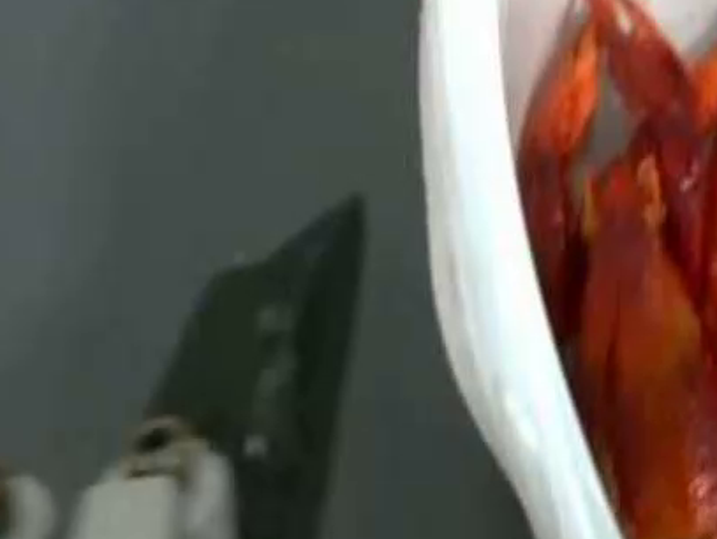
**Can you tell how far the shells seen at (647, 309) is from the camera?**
approx. 124 mm

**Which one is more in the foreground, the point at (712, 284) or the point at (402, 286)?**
the point at (712, 284)

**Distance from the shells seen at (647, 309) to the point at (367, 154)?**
approx. 69 mm

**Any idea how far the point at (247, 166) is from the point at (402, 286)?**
approx. 35 mm

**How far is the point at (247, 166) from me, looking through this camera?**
approx. 174 mm

